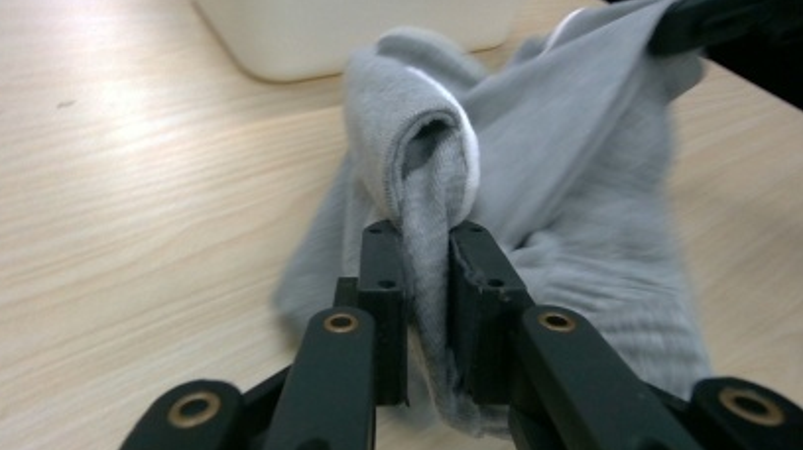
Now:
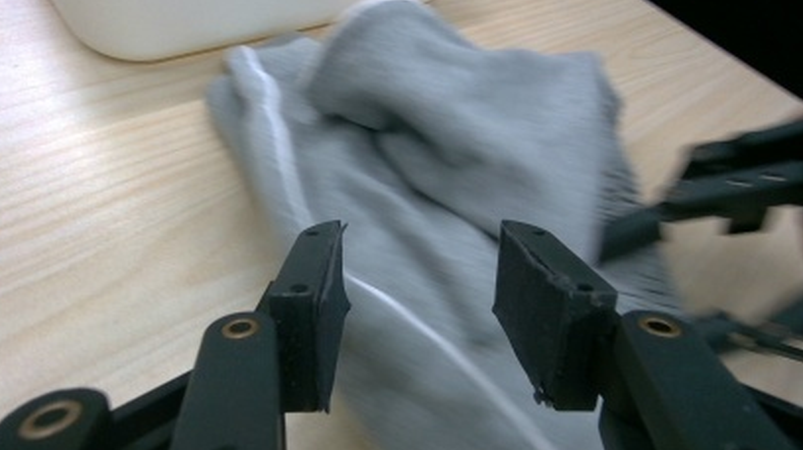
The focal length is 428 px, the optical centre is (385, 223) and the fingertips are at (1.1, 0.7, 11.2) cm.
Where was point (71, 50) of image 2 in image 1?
[231, 74]
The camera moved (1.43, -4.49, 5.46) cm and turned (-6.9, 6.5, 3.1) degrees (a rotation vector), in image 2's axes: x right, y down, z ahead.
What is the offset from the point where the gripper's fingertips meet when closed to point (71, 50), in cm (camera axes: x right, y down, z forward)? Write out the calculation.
Same point in image 1: (231, 74)
Lens distortion: small
Corrected for the turn = (231, 74) rotated by (6.9, -6.5, -3.1) degrees = (153, 15)
Shift in x = 153 − 71 = 82 px
Pixels from centre = 153 − 385 = -232 px
Depth = (focal length × move right − pixels from centre × move ahead) ÷ shift = (428 × 1.43 − (-232) × 5.46) ÷ 82 = (612.04 − (-1266.72)) ÷ 82 = 1878.76 ÷ 82 = 22.9 cm
Right of the camera ≈ -17.0 cm
Down from the camera ≈ -9.4 cm
Offset = (right, down, depth) − fingertips = (-17.0, -9.4, 22.9) − (1.1, 0.7, 11.2) = (-18.1, -10.1, 11.7) cm
Between the fingers? no
